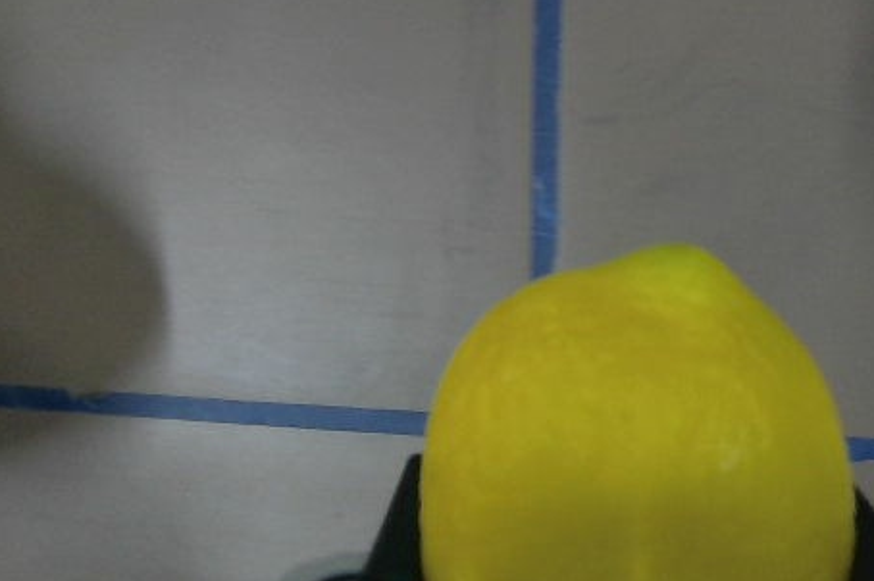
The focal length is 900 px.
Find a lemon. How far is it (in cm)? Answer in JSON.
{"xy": [638, 466], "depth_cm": 11.7}
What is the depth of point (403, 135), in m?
0.329
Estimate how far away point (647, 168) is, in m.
0.323
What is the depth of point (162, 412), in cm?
35.5
